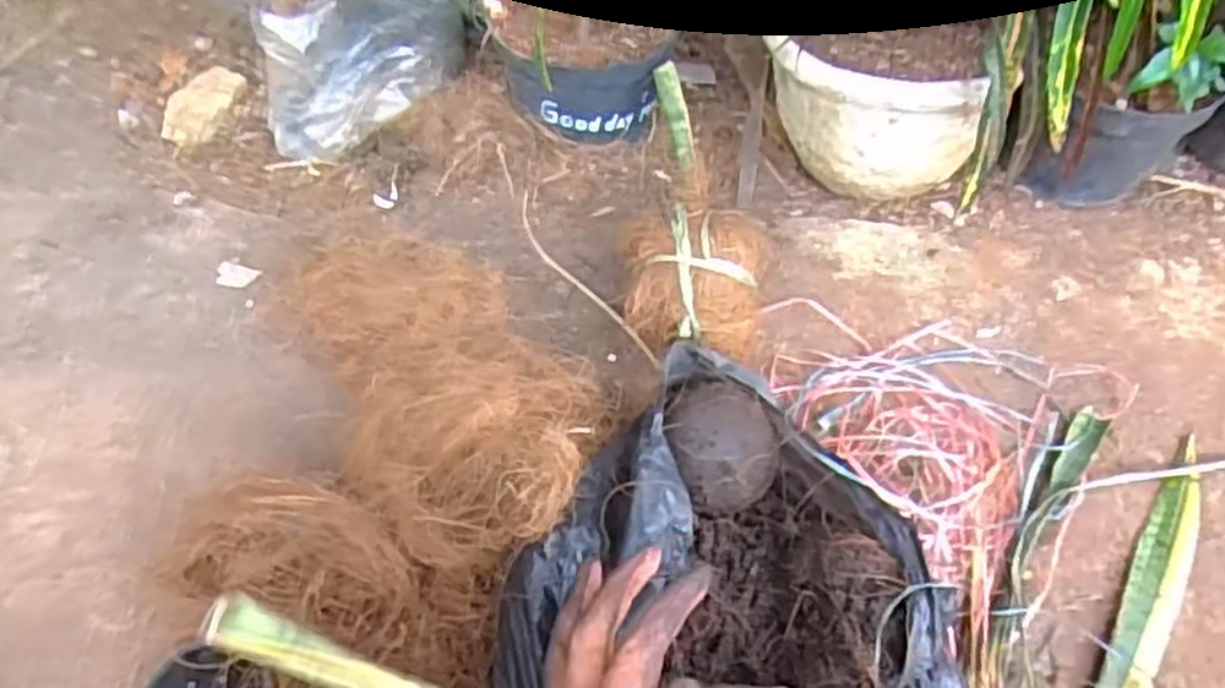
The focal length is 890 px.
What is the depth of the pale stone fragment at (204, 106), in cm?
90.1
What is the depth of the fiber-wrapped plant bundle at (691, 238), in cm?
74.2
